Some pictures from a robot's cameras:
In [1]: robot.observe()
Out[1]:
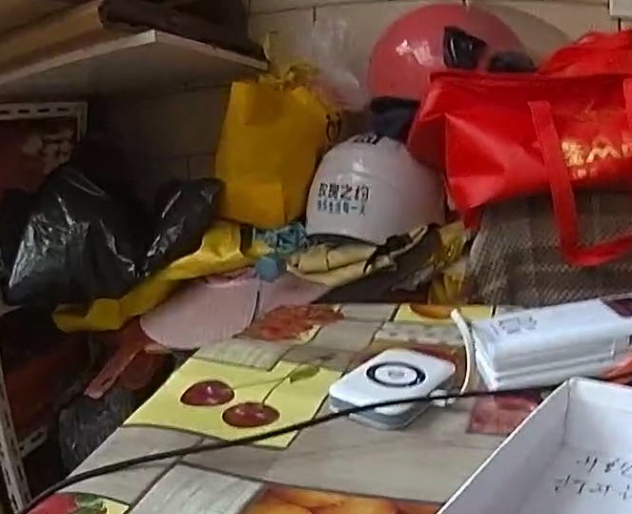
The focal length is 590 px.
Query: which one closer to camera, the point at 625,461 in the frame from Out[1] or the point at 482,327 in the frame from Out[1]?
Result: the point at 625,461 in the frame from Out[1]
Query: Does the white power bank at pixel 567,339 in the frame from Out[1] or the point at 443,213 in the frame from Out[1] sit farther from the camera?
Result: the point at 443,213 in the frame from Out[1]
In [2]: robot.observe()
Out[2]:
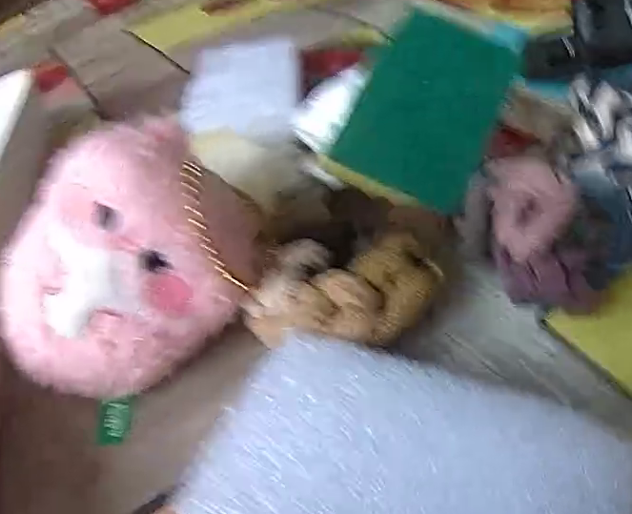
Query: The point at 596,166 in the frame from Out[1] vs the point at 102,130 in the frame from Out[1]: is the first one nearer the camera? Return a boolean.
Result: true
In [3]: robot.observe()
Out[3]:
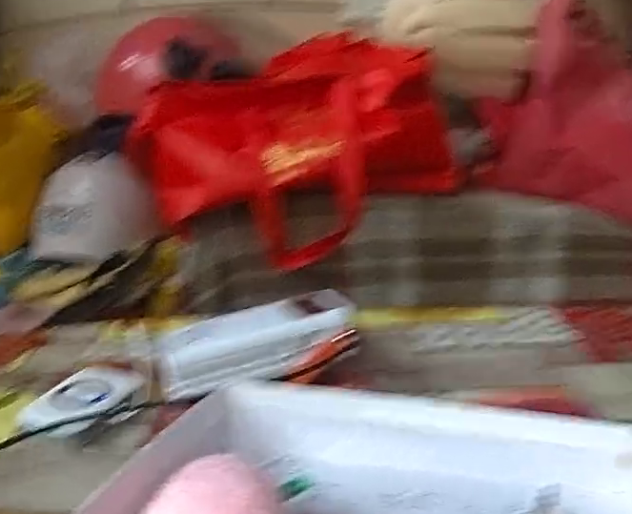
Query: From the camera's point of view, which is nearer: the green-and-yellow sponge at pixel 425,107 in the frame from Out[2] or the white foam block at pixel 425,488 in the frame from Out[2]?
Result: the white foam block
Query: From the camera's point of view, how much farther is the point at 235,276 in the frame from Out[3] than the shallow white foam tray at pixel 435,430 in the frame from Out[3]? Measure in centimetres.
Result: 43.5 centimeters
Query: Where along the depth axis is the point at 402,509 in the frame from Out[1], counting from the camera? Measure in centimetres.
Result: 26.6 centimeters
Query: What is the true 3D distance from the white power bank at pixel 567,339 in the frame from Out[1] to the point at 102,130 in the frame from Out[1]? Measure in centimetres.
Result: 97.9 centimeters
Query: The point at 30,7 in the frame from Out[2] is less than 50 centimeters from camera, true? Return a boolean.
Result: false
